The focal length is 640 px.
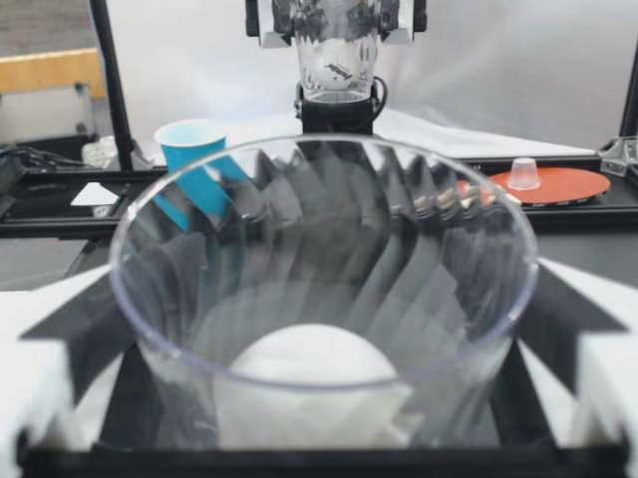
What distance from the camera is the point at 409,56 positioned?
1.079 m

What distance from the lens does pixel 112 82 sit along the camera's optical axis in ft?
2.876

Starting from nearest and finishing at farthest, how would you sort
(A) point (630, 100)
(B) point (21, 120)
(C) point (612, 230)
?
1. (C) point (612, 230)
2. (A) point (630, 100)
3. (B) point (21, 120)

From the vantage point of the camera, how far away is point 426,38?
105.0cm

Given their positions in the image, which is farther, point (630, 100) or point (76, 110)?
point (76, 110)

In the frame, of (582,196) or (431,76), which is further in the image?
(431,76)

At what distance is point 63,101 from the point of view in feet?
8.418

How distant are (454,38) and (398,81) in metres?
0.126

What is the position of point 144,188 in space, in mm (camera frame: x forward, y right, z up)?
(930, -252, 87)

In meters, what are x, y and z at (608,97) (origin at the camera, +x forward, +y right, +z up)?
(0.954, 0.440, 0.228)

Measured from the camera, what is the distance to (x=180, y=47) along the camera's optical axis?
3.313 ft

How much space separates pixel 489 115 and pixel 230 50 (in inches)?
17.41

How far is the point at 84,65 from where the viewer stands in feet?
9.104

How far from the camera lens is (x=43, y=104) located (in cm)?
253.0

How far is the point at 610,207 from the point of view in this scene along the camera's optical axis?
0.810 metres

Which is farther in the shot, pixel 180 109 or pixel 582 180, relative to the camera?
pixel 180 109

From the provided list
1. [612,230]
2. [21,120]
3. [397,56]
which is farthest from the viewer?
[21,120]

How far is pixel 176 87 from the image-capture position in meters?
1.045

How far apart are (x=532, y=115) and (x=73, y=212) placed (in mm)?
718

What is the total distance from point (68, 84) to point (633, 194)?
2.542 m

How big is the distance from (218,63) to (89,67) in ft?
6.525

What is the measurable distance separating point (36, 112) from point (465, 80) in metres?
1.938

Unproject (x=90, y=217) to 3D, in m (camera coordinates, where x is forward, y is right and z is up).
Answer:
(0.829, -0.295, 0.040)
